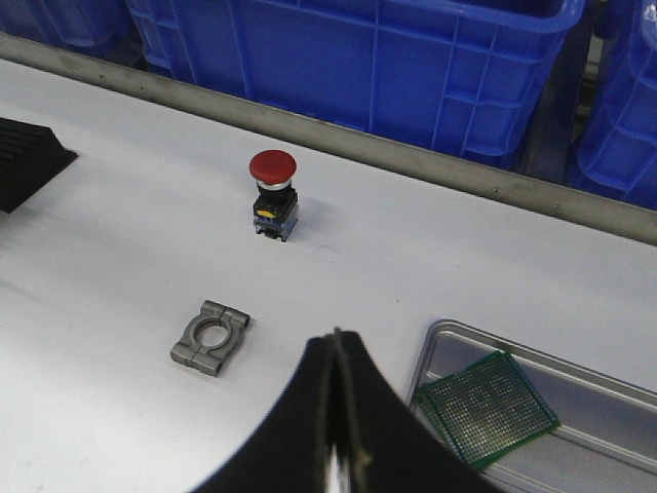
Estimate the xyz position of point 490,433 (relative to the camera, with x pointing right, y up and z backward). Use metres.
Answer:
(0.105, -0.131, -0.337)

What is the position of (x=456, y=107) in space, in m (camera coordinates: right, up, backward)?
(0.107, 0.112, -0.438)

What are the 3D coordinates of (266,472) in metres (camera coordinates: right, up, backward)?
(-0.009, -0.031, -0.066)

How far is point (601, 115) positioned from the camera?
41.1 centimetres

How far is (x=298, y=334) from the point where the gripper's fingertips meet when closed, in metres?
0.273

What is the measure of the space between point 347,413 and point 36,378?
1.159 feet

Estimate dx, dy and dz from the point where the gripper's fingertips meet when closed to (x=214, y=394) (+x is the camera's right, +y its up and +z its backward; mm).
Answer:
(-83, -79, -235)

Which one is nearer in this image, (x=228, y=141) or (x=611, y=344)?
(x=611, y=344)

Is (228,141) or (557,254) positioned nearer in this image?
(557,254)

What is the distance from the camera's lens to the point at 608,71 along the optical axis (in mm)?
422

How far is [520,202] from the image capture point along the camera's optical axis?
18.84 inches

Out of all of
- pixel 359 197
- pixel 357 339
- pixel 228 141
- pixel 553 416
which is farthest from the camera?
pixel 228 141

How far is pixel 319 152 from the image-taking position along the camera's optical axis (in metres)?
0.528

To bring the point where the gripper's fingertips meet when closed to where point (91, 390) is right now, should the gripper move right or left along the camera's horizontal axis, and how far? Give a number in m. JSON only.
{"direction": "left", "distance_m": 0.168}

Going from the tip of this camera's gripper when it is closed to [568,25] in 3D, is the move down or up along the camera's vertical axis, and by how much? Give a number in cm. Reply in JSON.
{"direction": "up", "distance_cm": 17.6}

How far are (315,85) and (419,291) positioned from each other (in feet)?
0.721

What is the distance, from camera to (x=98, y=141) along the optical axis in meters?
0.532

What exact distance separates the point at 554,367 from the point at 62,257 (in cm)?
40.3

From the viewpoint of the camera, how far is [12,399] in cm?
34.6

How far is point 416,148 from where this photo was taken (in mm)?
481

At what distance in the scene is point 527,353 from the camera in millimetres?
371

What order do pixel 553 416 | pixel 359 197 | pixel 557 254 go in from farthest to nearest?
pixel 359 197, pixel 557 254, pixel 553 416

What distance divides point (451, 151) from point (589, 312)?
18.5 centimetres

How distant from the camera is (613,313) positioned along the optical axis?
1.320 ft

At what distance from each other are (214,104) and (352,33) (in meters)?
0.196

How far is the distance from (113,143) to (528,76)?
0.407 meters

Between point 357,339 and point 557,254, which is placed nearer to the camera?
point 357,339
